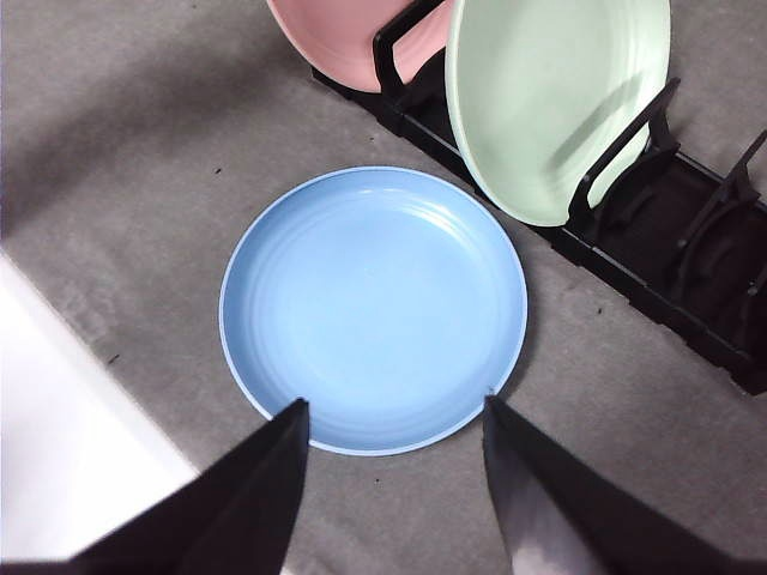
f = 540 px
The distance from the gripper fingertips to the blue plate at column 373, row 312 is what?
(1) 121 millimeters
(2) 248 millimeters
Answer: 2
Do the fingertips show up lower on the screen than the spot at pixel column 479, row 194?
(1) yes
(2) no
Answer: 1
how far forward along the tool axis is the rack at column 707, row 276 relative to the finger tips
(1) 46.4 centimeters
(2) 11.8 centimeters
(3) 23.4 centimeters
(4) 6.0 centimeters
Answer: 3
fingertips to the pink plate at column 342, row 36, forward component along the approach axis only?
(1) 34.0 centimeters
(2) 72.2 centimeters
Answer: 1
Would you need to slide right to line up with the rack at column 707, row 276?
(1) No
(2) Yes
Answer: 2
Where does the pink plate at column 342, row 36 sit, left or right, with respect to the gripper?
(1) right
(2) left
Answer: 2
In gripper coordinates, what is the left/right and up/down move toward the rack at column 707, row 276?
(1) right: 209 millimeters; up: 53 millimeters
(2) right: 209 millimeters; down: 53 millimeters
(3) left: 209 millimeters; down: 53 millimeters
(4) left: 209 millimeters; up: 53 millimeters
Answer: 2
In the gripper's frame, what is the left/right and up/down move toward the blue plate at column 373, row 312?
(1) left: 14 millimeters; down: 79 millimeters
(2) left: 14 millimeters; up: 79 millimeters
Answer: 1
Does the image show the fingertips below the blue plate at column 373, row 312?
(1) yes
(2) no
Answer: 1
